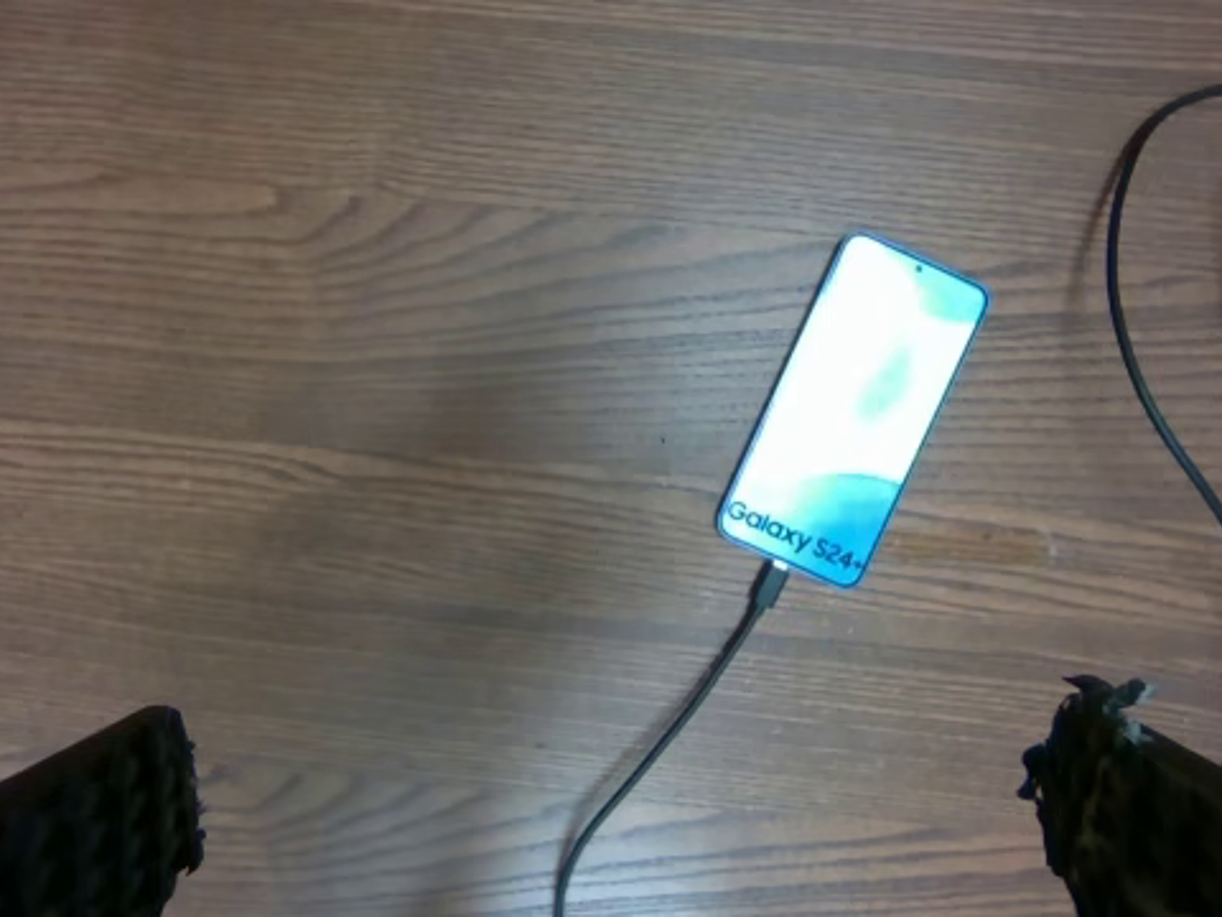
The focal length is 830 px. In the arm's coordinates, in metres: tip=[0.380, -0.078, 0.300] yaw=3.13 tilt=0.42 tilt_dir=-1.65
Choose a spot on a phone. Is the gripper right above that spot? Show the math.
Phone: pixel (889, 329)
Where the gripper would land: (574, 509)
Error right in the image ≈ 0.147 m
Error up in the image ≈ 0.087 m
Image right, in the arm's axes = (cos(yaw), sin(yaw)) = (cos(3.13), sin(3.13)) = (-1.000, 0.012)
Image up, in the arm's axes = (-sin(yaw), cos(yaw)) = (-0.012, -1.000)
Move = error right · image right + error up · image up = 0.147 · (-1.000, 0.012) + 0.087 · (-0.012, -1.000) = (-0.148, -0.085) m
Target = tip + move = (0.380, -0.078) + (-0.148, -0.085) = (0.232, -0.163) m
Length of the move = √((-0.148)² + (-0.085)²) = 0.171 m
Lined up (within 0.02 m)? 0.171 ≥ 0.02, so no
